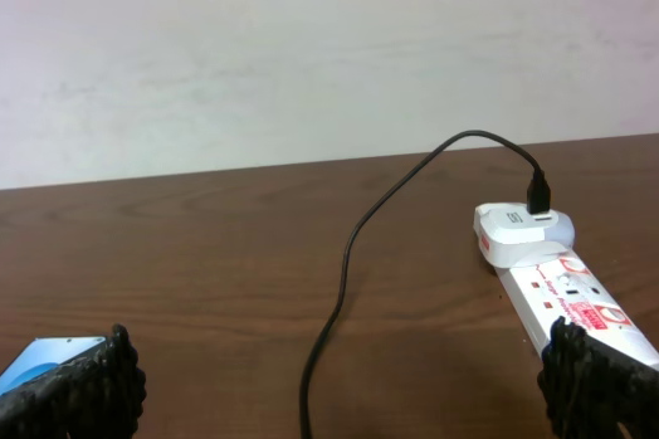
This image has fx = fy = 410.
[request] Tell the distance of the fingers tips to the phone. Roughly is fine.
[reply] Approx. 35 centimeters
